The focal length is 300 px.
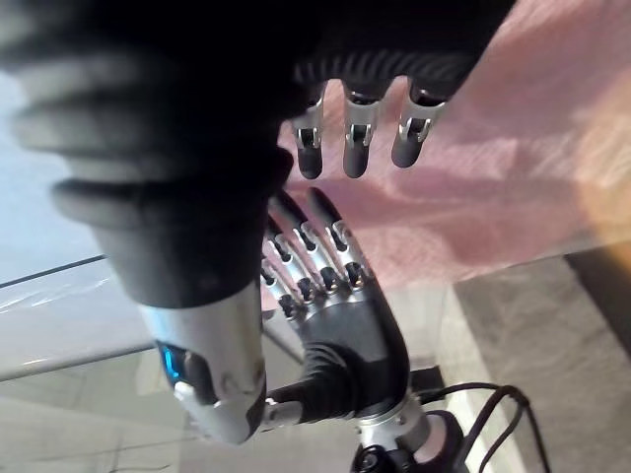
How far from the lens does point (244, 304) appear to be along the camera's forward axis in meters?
0.07

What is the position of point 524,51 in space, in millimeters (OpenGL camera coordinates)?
(120, 109, -163)

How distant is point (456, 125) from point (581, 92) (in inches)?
2.81

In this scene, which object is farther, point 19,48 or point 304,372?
point 304,372

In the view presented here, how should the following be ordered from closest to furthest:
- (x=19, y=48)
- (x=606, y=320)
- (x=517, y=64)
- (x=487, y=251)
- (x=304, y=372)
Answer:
(x=19, y=48), (x=517, y=64), (x=304, y=372), (x=487, y=251), (x=606, y=320)

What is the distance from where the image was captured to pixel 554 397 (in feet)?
1.16

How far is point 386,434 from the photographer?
215 mm

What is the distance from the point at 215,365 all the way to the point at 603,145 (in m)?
0.28

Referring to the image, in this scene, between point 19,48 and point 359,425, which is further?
point 359,425

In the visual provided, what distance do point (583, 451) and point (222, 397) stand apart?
1.450ft

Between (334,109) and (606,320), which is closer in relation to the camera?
(334,109)

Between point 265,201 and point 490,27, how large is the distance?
5.8 centimetres

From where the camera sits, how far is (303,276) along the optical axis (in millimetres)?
229

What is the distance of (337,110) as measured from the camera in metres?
0.19

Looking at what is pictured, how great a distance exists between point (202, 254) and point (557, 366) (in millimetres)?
479

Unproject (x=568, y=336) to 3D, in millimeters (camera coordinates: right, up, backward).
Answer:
(339, -116, -382)

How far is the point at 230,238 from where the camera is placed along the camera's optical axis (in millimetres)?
63

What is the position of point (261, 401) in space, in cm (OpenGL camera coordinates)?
(-1.9, -6.4, -12.2)

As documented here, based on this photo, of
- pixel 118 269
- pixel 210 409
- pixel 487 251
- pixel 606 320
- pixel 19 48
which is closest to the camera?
pixel 19 48

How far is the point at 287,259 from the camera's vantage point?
0.23 metres

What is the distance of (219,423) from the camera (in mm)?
114

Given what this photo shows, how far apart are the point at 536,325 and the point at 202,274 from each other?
484mm

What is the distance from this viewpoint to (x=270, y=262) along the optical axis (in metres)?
0.23
